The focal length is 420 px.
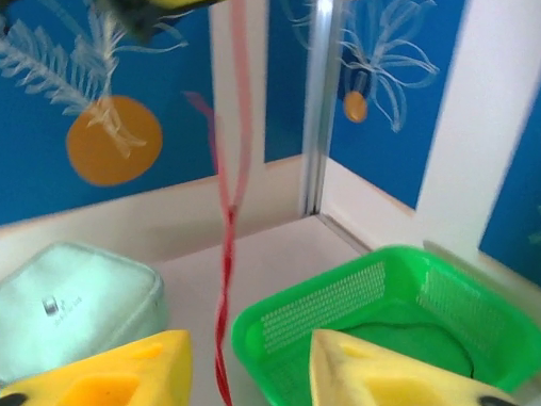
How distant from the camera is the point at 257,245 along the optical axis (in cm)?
86.3

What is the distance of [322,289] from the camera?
2.095ft

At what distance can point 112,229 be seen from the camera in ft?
2.55

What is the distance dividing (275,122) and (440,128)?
0.33 meters

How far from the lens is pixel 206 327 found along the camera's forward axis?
2.204 feet

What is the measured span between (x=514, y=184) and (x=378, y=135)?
0.850ft

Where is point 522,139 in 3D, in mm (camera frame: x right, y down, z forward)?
(330, -84, 564)

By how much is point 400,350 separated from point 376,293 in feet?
0.33

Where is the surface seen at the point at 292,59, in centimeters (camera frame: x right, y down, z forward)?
(4.1, -27.8, 81.2)

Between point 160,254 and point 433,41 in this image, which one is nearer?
point 433,41

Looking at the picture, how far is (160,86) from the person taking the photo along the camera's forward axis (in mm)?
702

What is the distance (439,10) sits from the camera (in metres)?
0.62

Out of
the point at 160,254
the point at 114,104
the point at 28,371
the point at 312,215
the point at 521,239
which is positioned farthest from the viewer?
the point at 312,215

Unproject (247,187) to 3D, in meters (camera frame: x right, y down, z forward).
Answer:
(-0.050, -0.035, 0.904)

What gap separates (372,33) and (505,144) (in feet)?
0.98

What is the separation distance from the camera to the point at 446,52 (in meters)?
0.62

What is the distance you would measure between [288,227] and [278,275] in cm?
15.8

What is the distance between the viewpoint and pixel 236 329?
55.2 cm

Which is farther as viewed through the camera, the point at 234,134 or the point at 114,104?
the point at 234,134

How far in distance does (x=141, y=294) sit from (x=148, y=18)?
462 millimetres

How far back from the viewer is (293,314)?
0.62 metres

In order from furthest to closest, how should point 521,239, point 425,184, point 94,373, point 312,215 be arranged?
point 312,215
point 425,184
point 521,239
point 94,373

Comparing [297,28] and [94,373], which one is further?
[297,28]
